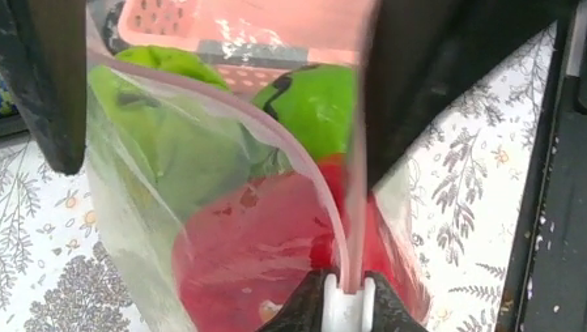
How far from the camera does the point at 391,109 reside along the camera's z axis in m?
0.115

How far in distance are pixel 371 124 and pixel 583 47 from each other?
38.9 centimetres

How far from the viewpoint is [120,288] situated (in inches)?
17.31

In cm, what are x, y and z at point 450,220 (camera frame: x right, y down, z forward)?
(11.7, 4.0, 40.7)

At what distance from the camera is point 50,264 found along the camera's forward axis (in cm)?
46.0

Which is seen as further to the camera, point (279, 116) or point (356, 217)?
point (279, 116)

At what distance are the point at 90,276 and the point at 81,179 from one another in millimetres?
84

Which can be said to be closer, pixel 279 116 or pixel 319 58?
pixel 279 116

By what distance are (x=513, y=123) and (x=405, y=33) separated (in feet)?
1.150

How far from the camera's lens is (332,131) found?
0.812ft

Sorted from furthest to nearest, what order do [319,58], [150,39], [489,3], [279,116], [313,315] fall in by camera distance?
[150,39] > [319,58] > [279,116] > [313,315] > [489,3]

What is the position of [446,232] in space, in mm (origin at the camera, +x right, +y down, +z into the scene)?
(113, 49, 404)

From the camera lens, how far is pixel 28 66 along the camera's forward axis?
100 millimetres

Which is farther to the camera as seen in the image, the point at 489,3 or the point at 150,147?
the point at 150,147

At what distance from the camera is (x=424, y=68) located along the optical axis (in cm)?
10.2

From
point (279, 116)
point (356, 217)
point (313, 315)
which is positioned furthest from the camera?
point (279, 116)

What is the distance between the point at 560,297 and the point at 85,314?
351 millimetres

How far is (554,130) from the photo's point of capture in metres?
0.416

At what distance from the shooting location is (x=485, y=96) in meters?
0.441

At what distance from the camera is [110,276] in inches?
17.54

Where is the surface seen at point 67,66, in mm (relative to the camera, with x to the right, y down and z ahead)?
(-43, -19, 115)

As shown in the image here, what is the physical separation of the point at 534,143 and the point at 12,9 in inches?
15.74

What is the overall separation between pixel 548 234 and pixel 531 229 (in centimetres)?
1.2
